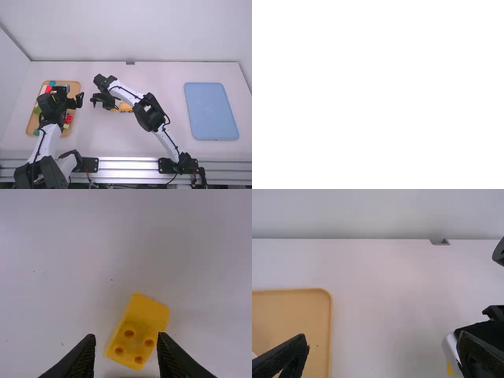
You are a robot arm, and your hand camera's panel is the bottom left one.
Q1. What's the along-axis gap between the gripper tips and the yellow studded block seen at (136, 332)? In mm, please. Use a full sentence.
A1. Moving straight along its axis, the tool tip reaches the level of the yellow studded block seen at (136, 332) after 15 millimetres.

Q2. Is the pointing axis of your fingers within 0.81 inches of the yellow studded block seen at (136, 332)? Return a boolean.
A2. True

